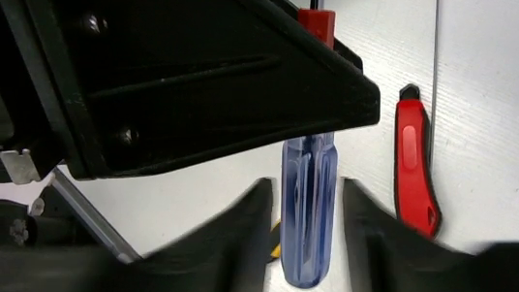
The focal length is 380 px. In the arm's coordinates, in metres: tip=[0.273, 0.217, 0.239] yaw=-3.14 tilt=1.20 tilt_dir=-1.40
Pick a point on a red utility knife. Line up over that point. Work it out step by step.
Red utility knife: pixel (418, 211)
Spot straight below the gripper: (306, 185)
Error right in the image ≈ 0.011 m
Error up in the image ≈ 0.010 m (as if seen from straight overhead; perspective puts the point's pixel below the landing spot)
Image right, in the arm's axes = (cos(yaw), sin(yaw)) = (cos(-3.14), sin(-3.14)) = (-1.000, -0.002)
Image up, in the arm's axes = (-sin(yaw), cos(yaw)) = (0.002, -1.000)
Move = error right × image right + error up × image up = 0.011 × (-1.000, -0.002) + 0.010 × (0.002, -1.000) = (-0.011, -0.010) m
Target = tip + move = (0.273, 0.217) + (-0.011, -0.010) = (0.262, 0.207) m
Length of the move = √((-0.011)² + (-0.010)²) = 0.015 m
Lined up already (within 0.02 m)? 0.015 < 0.02, so yes
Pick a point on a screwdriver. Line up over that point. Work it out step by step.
Screwdriver: pixel (311, 155)
Spot straight below the gripper: (306, 185)
Error right in the image ≈ 0.009 m
Error up in the image ≈ 0.008 m
Image right, in the arm's axes = (cos(yaw), sin(yaw)) = (cos(-3.14), sin(-3.14)) = (-1.000, -0.002)
Image up, in the arm's axes = (-sin(yaw), cos(yaw)) = (0.002, -1.000)
Move = error right × image right + error up × image up = 0.009 × (-1.000, -0.002) + 0.008 × (0.002, -1.000) = (-0.009, -0.008) m
Target = tip + move = (0.273, 0.217) + (-0.009, -0.008) = (0.264, 0.209) m
Length of the move = √((-0.009)² + (-0.008)²) = 0.012 m
Lined up already (within 0.02 m)? 0.012 < 0.02, so yes
